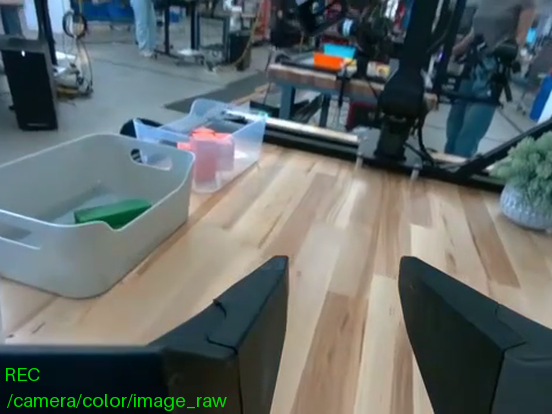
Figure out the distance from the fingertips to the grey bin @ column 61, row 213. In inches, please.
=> Around 17.2 inches to the grey bin @ column 61, row 213.
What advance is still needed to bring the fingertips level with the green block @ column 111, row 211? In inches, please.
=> Still 10.7 inches.
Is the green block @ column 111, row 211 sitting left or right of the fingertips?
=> Left, I think.
